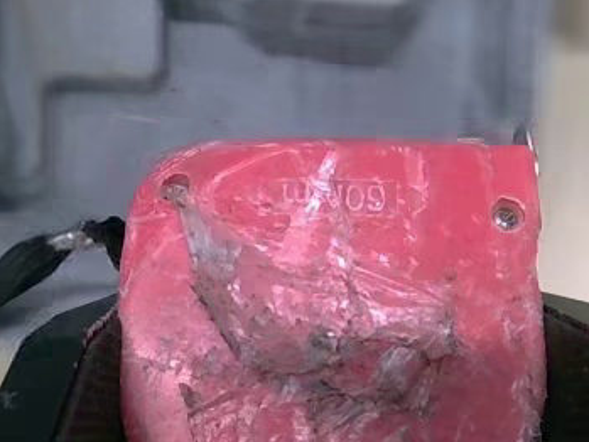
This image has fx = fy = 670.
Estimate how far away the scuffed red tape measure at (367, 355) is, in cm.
8.3
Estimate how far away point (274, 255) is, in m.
0.083
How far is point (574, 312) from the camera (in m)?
0.085
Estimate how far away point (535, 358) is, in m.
0.081
